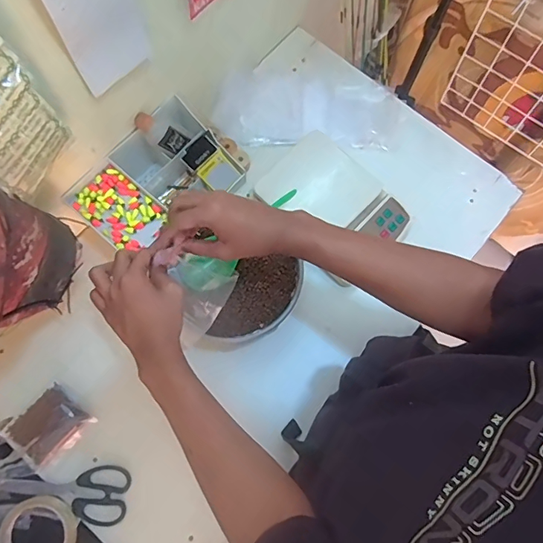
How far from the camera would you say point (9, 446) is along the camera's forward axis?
63.8 centimetres

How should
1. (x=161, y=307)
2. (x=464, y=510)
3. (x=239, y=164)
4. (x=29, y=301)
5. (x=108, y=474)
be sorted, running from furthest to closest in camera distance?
(x=239, y=164) → (x=108, y=474) → (x=29, y=301) → (x=161, y=307) → (x=464, y=510)

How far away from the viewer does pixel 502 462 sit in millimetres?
258

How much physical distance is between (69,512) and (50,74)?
1.794 feet

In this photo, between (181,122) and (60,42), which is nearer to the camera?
(60,42)

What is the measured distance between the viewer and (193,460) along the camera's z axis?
424 mm

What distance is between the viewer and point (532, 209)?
1.207 metres

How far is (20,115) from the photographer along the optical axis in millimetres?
428

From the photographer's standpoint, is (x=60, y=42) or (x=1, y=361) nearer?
(x=60, y=42)

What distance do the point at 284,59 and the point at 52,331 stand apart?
59.4cm

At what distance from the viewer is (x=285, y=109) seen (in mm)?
783

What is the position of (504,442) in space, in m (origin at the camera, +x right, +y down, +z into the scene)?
(0.134, 0.098, 0.265)

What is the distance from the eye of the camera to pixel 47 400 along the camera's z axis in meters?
0.644

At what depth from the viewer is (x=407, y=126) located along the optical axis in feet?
2.531

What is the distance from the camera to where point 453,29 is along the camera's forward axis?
1032 mm

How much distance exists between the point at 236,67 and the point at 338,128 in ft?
0.648

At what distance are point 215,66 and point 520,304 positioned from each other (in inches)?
23.84

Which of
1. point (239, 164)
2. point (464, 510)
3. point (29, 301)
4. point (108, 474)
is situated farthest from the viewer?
point (239, 164)

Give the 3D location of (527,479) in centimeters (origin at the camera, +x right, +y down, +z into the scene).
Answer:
(13.2, 10.7, 23.8)

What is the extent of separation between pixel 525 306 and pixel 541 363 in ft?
0.286

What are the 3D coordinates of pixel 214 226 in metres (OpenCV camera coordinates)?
(-0.057, -0.045, 0.461)

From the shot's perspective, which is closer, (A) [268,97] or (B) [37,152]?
(B) [37,152]

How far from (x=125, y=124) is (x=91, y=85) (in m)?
0.105
